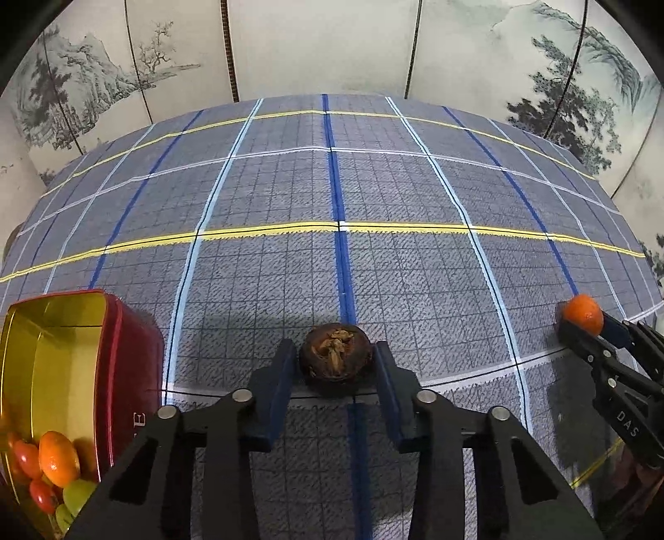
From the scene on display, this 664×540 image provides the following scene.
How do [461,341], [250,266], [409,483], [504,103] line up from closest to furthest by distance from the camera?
[409,483] → [461,341] → [250,266] → [504,103]

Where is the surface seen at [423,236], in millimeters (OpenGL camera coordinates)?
(65, 31, -172)

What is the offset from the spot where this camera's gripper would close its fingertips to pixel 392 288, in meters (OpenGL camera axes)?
(0.036, 0.030, -0.018)

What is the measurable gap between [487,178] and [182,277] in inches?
11.72

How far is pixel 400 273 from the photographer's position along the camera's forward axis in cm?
15.4

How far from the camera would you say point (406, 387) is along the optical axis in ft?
0.272

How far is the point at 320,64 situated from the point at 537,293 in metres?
0.712

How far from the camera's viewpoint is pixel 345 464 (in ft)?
0.319

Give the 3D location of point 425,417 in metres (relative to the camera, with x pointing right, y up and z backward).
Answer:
(0.029, -0.043, -0.069)

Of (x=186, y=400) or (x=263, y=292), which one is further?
(x=263, y=292)

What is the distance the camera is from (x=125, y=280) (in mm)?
145

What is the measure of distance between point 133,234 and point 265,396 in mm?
193

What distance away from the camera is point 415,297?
0.478 ft

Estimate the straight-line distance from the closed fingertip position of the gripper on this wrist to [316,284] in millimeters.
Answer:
39

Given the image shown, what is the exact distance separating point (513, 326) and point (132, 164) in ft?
1.455

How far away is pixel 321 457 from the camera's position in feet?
0.324

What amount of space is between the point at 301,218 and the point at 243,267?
54 mm

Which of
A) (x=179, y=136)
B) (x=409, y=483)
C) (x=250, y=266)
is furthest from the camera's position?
(x=179, y=136)

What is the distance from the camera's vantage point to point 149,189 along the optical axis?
202 millimetres

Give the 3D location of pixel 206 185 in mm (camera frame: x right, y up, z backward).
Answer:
(-115, 87, -199)

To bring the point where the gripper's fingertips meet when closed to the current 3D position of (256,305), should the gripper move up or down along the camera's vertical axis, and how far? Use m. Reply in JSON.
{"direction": "up", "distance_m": 0.021}

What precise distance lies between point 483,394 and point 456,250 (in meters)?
0.100

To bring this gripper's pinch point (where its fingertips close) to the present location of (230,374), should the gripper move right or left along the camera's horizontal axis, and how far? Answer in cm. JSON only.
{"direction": "left", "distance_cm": 5.3}

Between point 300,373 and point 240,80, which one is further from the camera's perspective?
point 240,80

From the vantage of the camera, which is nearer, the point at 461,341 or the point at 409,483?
the point at 409,483

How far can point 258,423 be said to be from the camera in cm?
6.7

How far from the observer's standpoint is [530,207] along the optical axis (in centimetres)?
20.5
